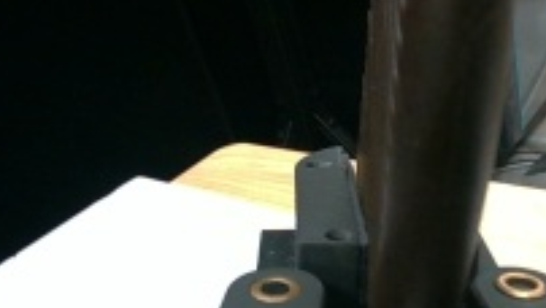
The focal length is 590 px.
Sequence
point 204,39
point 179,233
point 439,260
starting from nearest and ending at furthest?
point 439,260 < point 179,233 < point 204,39

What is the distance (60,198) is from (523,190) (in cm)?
99.2

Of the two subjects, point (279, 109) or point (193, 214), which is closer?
point (193, 214)

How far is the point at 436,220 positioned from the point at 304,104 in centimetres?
136.1

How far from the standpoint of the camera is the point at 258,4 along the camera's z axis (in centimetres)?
130.0

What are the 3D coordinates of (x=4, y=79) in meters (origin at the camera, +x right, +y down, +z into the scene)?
(-0.472, -0.128, 1.093)

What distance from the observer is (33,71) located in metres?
1.122

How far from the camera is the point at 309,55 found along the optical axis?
1.395 meters

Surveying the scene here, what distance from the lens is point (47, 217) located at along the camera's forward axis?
1.167m

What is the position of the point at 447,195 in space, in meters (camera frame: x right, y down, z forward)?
(0.018, 0.004, 0.060)

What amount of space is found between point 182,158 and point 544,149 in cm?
101.4

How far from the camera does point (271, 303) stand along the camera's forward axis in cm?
7.3

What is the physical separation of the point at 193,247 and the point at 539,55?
4.936 feet

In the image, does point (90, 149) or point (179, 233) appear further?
point (90, 149)

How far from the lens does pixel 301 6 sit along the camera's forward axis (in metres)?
1.339

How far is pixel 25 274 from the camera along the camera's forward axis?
0.436 metres

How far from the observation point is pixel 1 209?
43.77 inches

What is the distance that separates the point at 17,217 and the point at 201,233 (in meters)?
0.834

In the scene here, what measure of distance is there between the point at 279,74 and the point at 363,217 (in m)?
1.296

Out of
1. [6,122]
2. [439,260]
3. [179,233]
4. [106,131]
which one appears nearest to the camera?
[439,260]

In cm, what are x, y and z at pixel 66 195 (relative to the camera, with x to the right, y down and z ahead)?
(-40.3, 8.5, 118.4)

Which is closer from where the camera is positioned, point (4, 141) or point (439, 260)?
point (439, 260)

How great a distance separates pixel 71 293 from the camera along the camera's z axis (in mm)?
397
